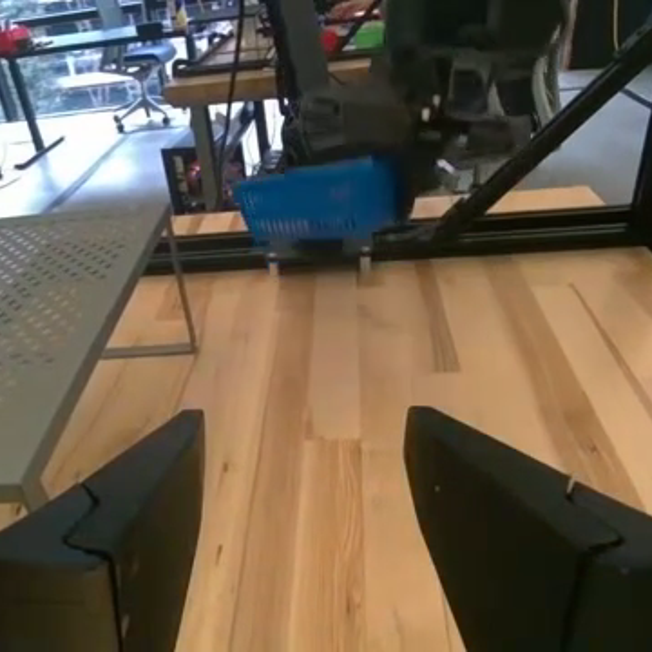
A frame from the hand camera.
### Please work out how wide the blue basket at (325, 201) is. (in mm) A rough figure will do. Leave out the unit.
64

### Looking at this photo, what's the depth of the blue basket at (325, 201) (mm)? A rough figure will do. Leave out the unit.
514

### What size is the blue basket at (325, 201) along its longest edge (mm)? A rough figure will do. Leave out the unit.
141

